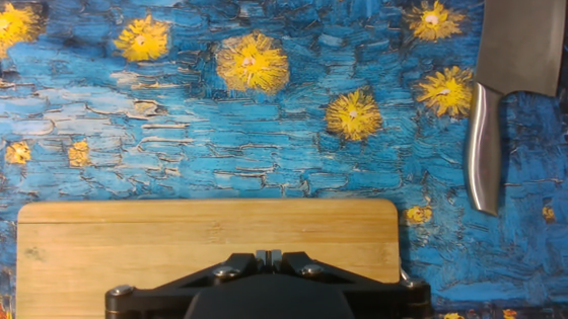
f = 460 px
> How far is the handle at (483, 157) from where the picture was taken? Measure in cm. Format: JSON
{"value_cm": 42.0}
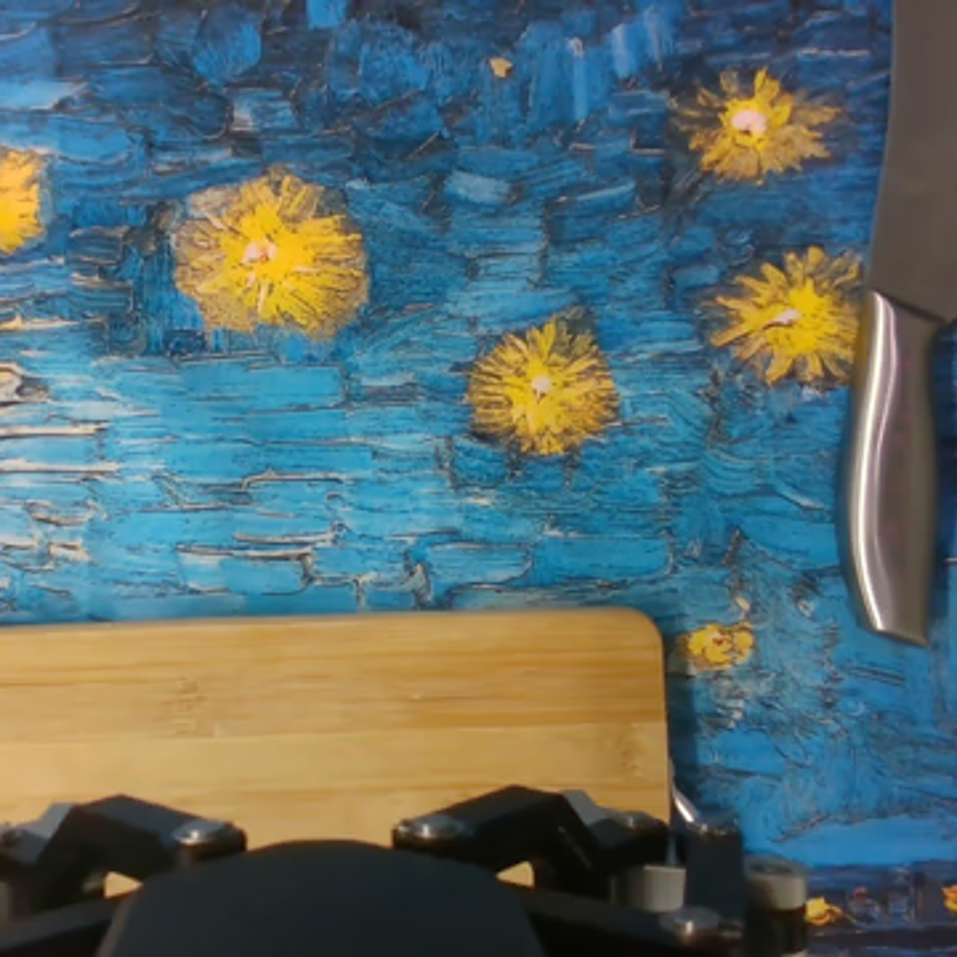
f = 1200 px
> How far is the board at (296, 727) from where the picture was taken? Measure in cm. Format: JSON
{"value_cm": 40.9}
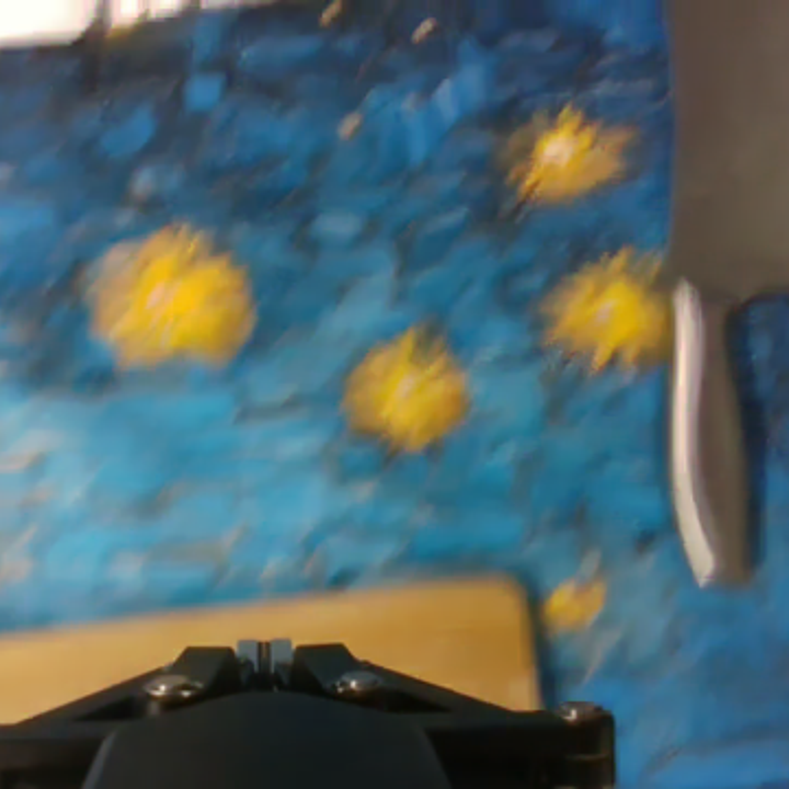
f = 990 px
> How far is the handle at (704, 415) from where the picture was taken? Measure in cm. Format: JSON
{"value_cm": 40.3}
